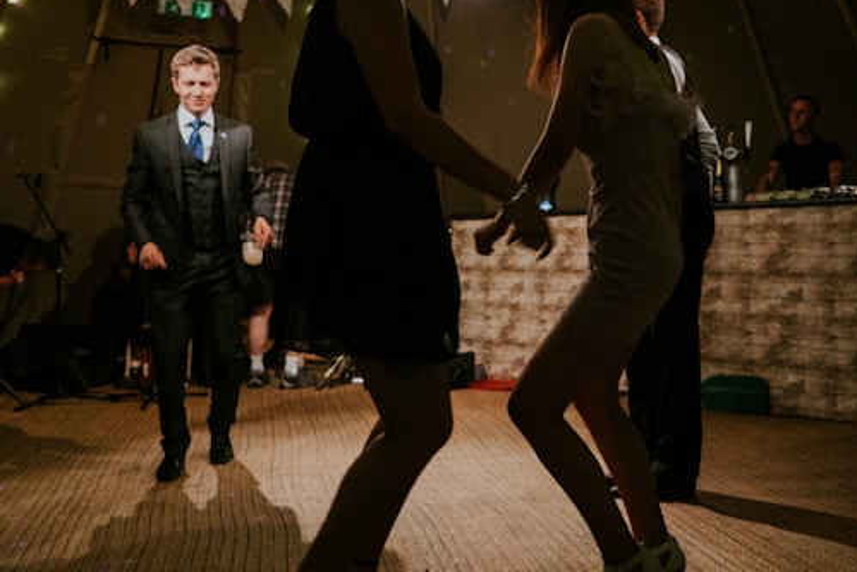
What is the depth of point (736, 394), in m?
4.273
